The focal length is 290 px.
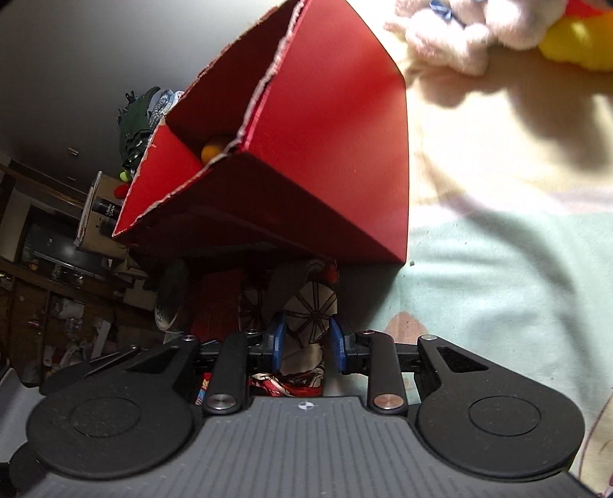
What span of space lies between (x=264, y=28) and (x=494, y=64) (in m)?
0.204

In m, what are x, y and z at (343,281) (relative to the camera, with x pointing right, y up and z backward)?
(0.026, -0.023, -0.206)

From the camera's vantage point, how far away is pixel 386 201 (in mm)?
163

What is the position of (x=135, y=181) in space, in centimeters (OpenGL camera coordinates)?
(-22.0, 8.7, -30.9)

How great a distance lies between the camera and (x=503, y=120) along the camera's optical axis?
5.94 inches

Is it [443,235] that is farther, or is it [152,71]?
[152,71]

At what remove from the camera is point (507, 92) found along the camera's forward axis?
5.95 inches

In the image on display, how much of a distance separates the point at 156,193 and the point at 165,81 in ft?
2.437

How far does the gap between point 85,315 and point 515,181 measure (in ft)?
9.442

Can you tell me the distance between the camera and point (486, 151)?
15.7 centimetres

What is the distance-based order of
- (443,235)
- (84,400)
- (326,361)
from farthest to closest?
(326,361), (443,235), (84,400)

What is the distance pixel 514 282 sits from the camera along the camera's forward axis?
0.124 metres

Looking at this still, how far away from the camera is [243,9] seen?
0.514 m

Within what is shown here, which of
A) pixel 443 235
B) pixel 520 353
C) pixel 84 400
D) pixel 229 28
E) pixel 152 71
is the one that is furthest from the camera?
pixel 152 71

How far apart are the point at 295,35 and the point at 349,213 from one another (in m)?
0.097

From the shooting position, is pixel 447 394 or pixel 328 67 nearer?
pixel 447 394

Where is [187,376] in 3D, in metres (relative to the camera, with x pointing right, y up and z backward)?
(-0.034, -0.036, -0.071)

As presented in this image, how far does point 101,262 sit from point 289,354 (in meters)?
4.367

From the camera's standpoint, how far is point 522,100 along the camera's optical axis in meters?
0.142

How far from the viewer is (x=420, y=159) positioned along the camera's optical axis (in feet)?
0.633

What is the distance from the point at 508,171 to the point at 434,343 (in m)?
0.130

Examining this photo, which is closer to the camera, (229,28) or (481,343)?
(481,343)

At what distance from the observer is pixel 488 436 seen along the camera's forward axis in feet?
0.127
